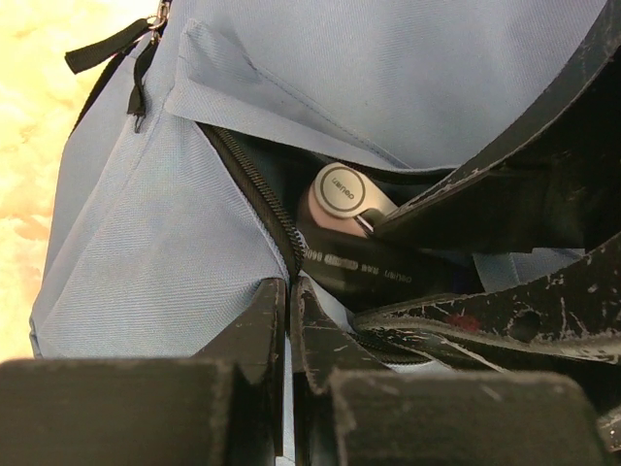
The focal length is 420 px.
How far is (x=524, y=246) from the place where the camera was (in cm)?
16.5

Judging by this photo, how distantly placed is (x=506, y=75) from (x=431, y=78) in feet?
0.120

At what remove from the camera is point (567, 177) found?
13.1 centimetres

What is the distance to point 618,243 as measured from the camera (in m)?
0.080

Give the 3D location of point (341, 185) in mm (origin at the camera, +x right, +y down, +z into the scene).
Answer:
(13, -21, 185)

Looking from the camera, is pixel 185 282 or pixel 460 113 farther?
pixel 460 113

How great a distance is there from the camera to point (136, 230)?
7.25 inches

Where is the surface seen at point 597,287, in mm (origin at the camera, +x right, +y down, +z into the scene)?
(55, 11, 83)

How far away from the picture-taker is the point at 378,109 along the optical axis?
21.4 centimetres

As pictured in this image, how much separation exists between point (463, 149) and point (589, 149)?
0.315 ft

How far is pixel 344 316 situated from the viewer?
0.547 ft

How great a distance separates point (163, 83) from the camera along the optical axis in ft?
0.626

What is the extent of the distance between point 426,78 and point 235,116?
105 millimetres

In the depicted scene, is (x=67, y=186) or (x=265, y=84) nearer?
(x=265, y=84)

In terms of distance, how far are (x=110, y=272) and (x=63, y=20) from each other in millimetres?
225

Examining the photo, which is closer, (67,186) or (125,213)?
(125,213)

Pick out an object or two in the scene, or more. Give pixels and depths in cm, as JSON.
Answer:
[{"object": "stapler", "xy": [342, 194], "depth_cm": 18.4}, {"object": "bag", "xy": [199, 233], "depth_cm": 17.5}]

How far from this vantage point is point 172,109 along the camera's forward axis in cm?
16.9
